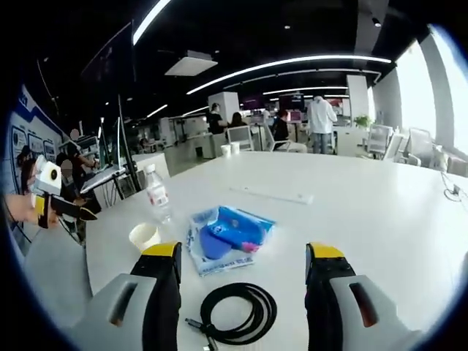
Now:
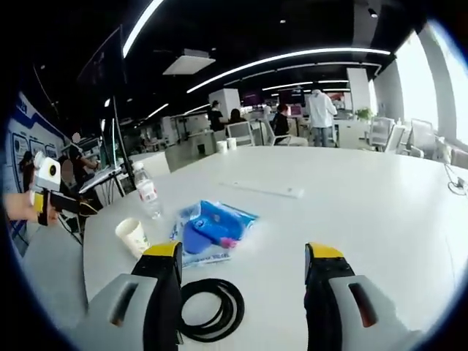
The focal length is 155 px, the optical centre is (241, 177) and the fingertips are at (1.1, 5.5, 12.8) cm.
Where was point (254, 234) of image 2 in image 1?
[272, 239]
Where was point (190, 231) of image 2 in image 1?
[207, 236]
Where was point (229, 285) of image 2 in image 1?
[257, 288]
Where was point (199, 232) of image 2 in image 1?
[218, 237]
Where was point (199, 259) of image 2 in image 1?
[223, 264]
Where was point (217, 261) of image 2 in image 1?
[241, 266]
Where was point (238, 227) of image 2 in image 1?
[259, 232]
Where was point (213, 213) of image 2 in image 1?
[231, 219]
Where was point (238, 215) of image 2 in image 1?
[257, 221]
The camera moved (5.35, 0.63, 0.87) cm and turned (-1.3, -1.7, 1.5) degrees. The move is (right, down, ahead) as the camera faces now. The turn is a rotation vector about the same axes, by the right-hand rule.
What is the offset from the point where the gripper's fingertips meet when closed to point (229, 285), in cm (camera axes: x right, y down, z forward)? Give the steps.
In image 1: (257, 288)
Lens distortion: too large to triangulate
Estimated depth: about 19.3 cm
Right of the camera: about -1.9 cm
Down from the camera: about 16.4 cm
From the fingertips = (right, down, depth) - fingertips = (-1.9, 16.4, 19.3) - (1.1, 5.5, 12.8) = (-3.0, 10.9, 6.5) cm
Between the fingers? no
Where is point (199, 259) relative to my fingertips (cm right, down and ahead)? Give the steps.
In image 1: (223, 264)
Lens distortion: too large to triangulate
Estimated depth: about 23.4 cm
Right of the camera: about -7.4 cm
Down from the camera: about 14.1 cm
From the fingertips = (right, down, depth) - fingertips = (-7.4, 14.1, 23.4) - (1.1, 5.5, 12.8) = (-8.5, 8.6, 10.6) cm
Between the fingers? no
